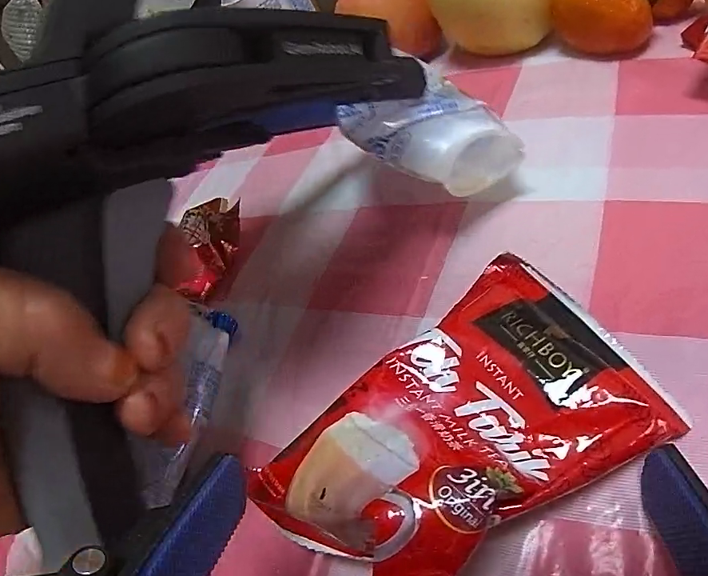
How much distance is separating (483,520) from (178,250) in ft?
0.359

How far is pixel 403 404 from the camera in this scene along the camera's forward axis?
0.119 metres

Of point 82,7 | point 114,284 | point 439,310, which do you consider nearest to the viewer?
point 82,7

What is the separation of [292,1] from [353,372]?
250mm

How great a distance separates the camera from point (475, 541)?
0.092 metres

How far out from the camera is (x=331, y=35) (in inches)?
4.59

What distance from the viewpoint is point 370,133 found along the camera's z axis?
0.176 meters

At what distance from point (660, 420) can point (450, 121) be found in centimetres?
11.8

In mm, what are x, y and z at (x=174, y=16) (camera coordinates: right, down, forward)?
(-41, -57, 88)

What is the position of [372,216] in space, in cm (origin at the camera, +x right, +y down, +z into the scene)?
(0.8, -3.2, 21.7)

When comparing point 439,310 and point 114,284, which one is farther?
point 439,310

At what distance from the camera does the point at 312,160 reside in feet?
0.918

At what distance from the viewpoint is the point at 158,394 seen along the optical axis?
0.124 m

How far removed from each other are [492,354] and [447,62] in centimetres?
22.9

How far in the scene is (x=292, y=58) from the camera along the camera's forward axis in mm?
108

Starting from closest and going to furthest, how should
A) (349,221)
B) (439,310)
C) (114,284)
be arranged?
1. (114,284)
2. (439,310)
3. (349,221)

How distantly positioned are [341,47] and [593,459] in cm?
12.1

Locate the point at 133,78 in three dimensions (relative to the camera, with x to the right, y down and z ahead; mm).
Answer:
(-46, -42, 86)

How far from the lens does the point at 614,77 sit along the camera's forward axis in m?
0.203

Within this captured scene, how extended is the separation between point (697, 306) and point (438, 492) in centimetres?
9.4

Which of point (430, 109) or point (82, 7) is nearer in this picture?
point (82, 7)

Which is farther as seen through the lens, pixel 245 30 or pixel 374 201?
pixel 374 201

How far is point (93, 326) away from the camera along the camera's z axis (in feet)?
0.365
